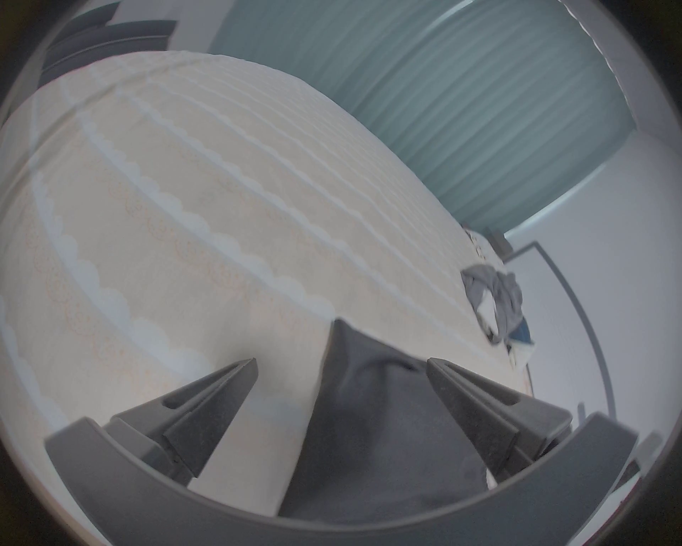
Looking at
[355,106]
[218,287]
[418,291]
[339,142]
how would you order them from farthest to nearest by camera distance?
1. [355,106]
2. [339,142]
3. [418,291]
4. [218,287]

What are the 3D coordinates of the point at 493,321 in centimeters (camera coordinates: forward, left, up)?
(37.1, -38.5, -12.2)

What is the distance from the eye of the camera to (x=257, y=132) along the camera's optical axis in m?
0.21

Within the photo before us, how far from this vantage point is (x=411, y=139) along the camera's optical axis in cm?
113.0

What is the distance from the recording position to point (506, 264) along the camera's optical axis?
1.15m

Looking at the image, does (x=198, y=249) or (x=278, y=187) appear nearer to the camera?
(x=198, y=249)

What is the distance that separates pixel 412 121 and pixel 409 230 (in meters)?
1.27

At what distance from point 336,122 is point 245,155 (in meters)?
0.51

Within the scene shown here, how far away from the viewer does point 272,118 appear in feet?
0.84

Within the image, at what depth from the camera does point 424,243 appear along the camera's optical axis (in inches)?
15.18

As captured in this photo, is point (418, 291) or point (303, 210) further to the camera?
point (418, 291)

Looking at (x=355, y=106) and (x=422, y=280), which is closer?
(x=422, y=280)

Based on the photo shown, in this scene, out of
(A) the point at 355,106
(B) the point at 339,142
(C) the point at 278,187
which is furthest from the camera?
(A) the point at 355,106

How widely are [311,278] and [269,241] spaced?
4.6cm

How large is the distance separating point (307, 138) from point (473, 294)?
52.5 cm

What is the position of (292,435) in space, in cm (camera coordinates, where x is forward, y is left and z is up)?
(8.5, 2.8, -9.6)

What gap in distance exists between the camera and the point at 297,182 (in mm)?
205

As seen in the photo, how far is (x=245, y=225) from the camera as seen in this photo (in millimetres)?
137

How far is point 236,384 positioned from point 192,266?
0.255 feet

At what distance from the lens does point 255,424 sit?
0.257 ft

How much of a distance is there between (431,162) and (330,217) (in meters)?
1.45

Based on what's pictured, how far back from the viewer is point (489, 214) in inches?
51.85

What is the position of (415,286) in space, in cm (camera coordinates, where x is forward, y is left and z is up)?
(25.9, -11.2, -1.9)
